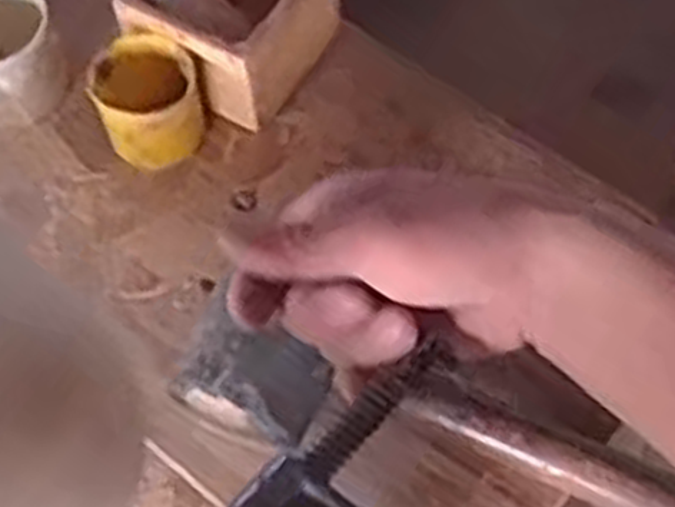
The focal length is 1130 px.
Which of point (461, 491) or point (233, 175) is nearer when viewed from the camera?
point (461, 491)

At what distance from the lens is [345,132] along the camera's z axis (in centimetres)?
84.6

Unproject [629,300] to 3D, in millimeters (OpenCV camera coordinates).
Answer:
(107, 17, 410)

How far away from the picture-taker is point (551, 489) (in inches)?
27.19

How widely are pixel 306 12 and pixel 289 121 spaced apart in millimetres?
87

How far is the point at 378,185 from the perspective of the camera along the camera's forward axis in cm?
43.7

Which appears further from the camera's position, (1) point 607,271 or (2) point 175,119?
(2) point 175,119

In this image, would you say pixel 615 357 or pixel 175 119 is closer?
pixel 615 357

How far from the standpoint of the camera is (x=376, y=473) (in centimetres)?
71.7

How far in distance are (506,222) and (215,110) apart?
18.50 inches

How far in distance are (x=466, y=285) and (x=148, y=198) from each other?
44.4cm

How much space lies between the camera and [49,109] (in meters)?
0.847

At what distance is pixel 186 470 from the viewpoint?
720 mm

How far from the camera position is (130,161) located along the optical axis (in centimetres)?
82.6

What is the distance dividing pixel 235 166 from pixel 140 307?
135 mm

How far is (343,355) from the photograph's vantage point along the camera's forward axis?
450 mm

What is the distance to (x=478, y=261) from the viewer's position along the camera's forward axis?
16.46 inches

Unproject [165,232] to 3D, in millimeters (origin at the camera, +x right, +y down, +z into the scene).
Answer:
(-123, -15, 809)

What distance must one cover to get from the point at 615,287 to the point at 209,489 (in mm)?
386

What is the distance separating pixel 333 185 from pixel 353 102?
16.38 inches

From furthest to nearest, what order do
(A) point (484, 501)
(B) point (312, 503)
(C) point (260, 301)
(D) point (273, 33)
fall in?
(D) point (273, 33), (A) point (484, 501), (C) point (260, 301), (B) point (312, 503)

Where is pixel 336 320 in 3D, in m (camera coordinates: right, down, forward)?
(0.000, 0.026, 0.437)

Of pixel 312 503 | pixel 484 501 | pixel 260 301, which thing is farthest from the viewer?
pixel 484 501
